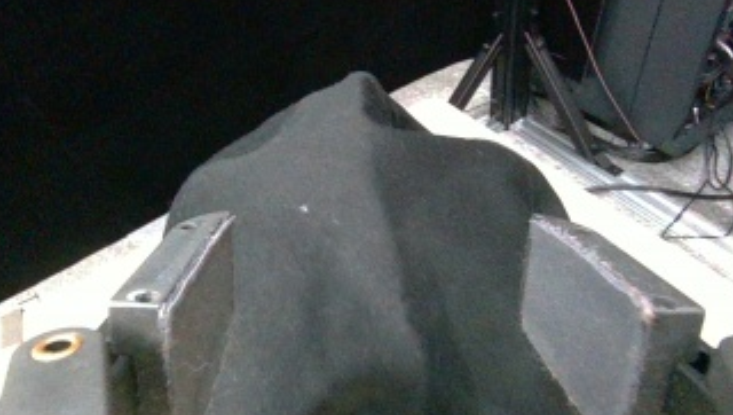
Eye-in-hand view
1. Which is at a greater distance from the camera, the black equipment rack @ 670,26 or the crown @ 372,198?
The black equipment rack is deeper.
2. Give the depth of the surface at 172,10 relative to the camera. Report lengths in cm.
Around 97.7 centimeters.
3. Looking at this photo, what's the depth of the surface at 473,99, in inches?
The surface at 473,99 sits about 60.1 inches away.
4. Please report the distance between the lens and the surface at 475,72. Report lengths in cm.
Somewhere near 141.6 centimeters.
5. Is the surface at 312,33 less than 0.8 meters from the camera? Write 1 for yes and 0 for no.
0
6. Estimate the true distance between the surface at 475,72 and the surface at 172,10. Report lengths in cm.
Close to 82.0 centimeters.
